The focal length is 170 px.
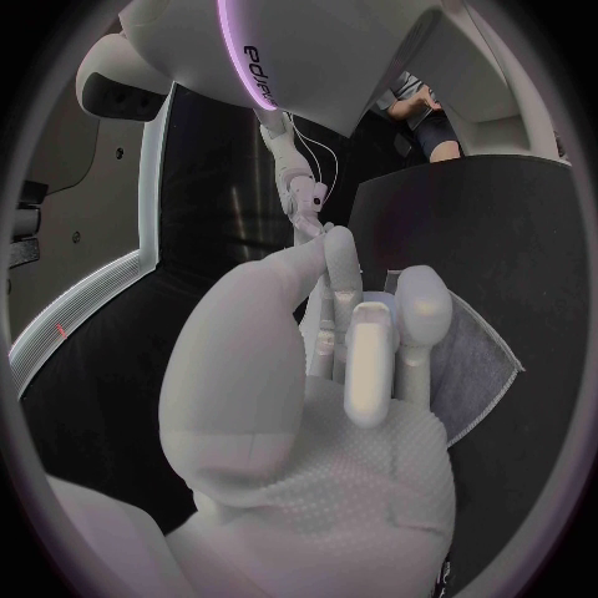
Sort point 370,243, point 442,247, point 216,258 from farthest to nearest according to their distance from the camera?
1. point 216,258
2. point 370,243
3. point 442,247

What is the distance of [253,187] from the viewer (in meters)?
1.031

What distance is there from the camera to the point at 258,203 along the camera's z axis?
1076mm

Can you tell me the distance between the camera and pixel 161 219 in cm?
114.2

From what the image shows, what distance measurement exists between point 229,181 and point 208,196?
200 mm

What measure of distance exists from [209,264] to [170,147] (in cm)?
89.1

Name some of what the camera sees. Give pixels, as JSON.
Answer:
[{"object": "cloth", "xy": [480, 361]}]

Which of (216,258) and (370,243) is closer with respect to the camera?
(370,243)

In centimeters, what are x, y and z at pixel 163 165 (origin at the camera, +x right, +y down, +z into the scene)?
(-113.9, -90.4, 95.6)

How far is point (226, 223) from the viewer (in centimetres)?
114.5

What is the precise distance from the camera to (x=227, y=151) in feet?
3.082

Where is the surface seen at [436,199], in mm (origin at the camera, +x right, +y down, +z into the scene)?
(234, -139, 216)

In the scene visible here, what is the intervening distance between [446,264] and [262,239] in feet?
3.773

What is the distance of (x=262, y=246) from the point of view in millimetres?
1197

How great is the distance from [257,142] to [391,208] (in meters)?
1.003

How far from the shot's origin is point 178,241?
4.005 feet

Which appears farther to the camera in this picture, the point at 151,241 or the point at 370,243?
the point at 151,241

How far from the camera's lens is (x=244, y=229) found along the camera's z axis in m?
1.157
